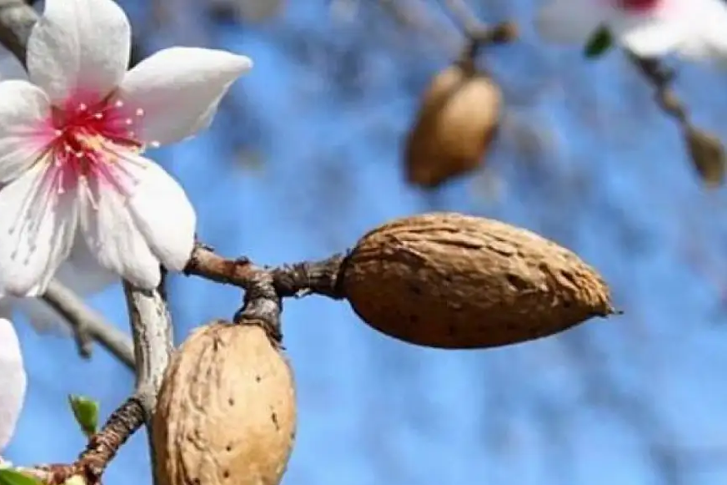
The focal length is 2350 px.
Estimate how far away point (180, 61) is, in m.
0.339
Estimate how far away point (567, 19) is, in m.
0.479
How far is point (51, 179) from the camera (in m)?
0.343
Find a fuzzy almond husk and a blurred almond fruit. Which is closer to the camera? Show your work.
Fuzzy almond husk: pixel (468, 283), depth ≈ 31.6 cm
Blurred almond fruit: pixel (452, 126), depth ≈ 53.8 cm
Comparison: 31.6 < 53.8
Closer to the camera: fuzzy almond husk
